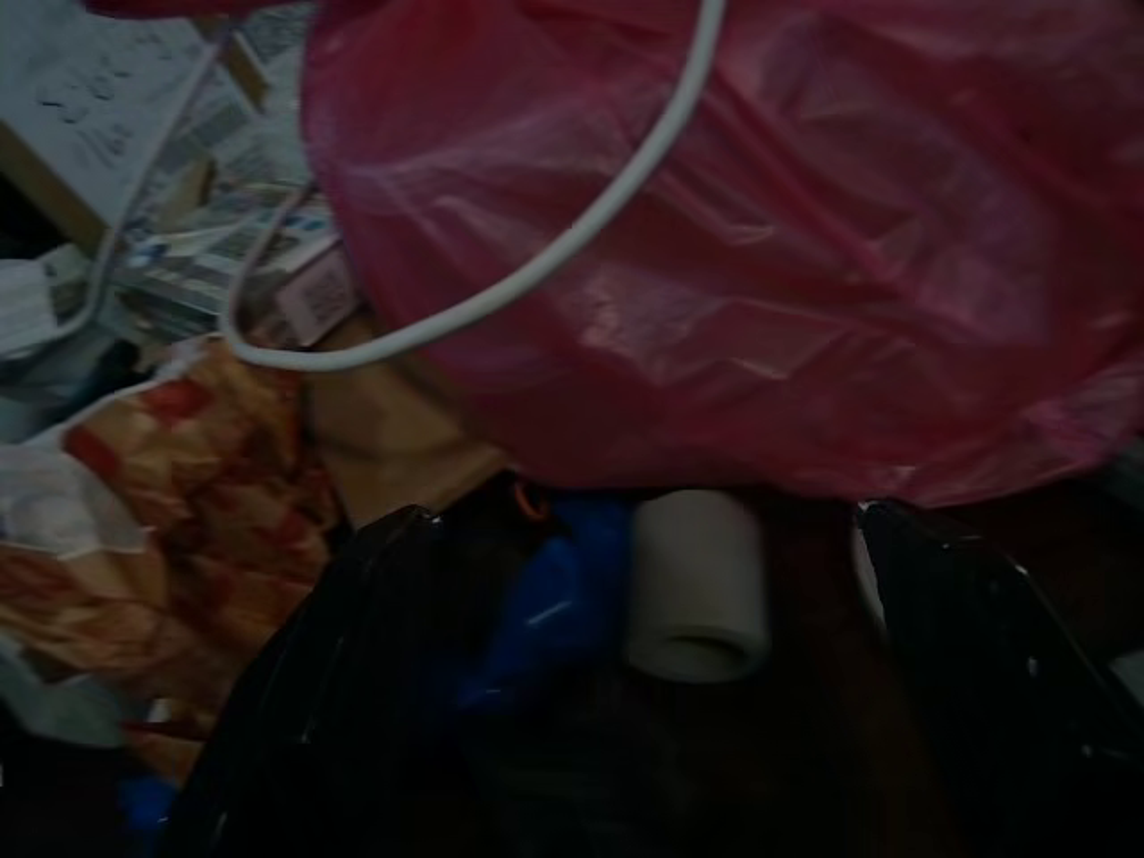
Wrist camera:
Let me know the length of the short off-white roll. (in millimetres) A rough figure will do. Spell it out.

forty-four millimetres

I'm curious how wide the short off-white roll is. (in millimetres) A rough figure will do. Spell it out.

twenty-nine millimetres

